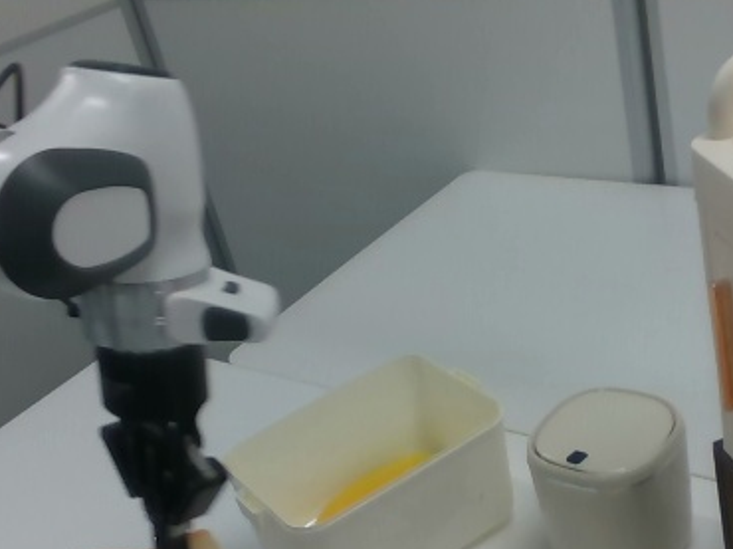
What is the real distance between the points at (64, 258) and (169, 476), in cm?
21.1
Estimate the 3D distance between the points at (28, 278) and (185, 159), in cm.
13.5
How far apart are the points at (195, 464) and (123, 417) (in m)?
0.06
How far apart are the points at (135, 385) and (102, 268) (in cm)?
11.3
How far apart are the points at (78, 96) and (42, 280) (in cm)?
11.8
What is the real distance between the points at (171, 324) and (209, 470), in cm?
10.9
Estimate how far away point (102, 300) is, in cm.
78.8
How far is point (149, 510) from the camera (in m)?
0.89
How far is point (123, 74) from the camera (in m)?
0.74
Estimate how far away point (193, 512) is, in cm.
86.7
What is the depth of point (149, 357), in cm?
81.6
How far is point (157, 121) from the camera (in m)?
0.75
